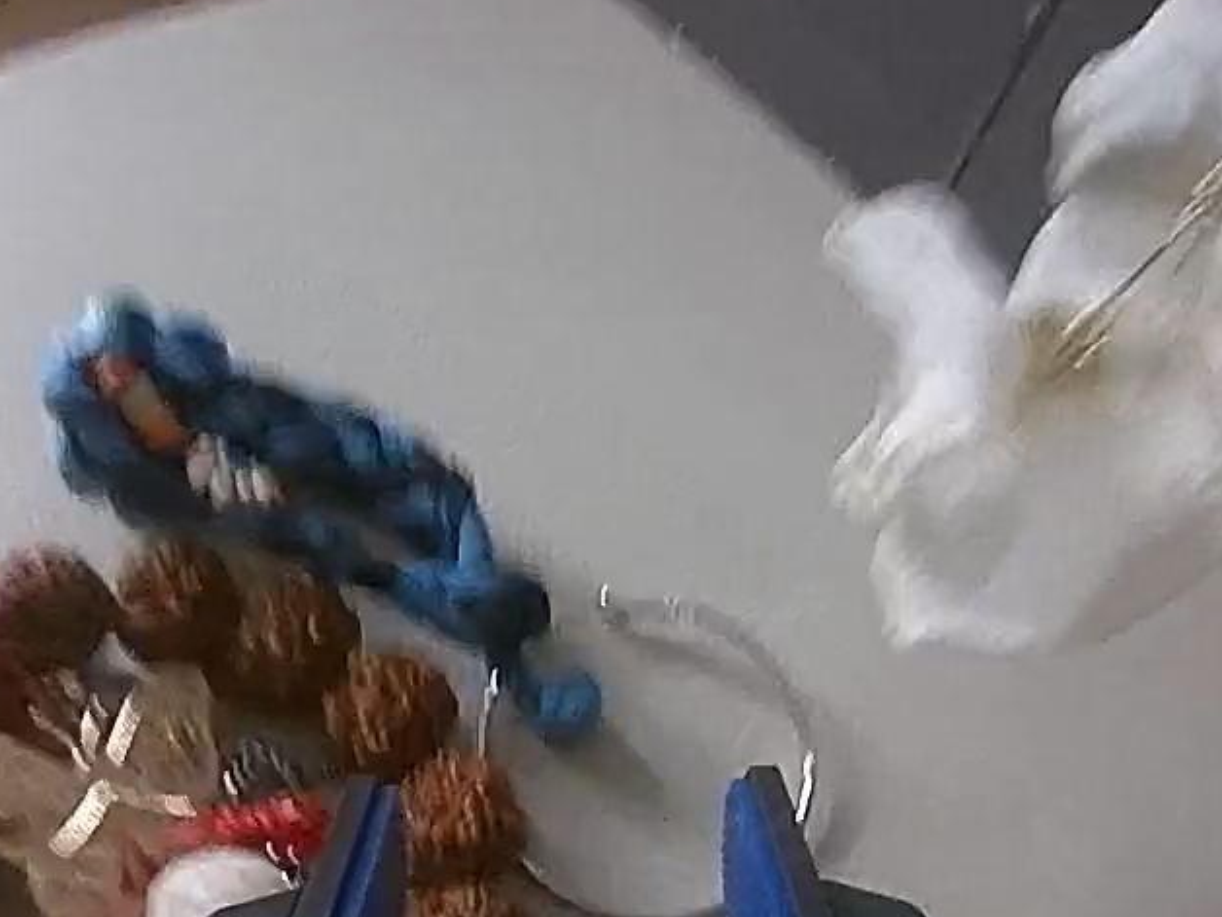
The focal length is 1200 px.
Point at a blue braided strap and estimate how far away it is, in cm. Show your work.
Pixel: (370, 507)
Edge pixels: (48, 359), (550, 621)
Size in the image = sqrt((550 - 48)^2 + (621 - 359)^2) = 566 px
Real size: about 7.9 cm
Distance = focal length * real size / size in the image = 1200 * 7.9 / 566 = 16.7 cm
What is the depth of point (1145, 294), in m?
0.106
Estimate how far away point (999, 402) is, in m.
0.115
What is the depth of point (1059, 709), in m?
0.186
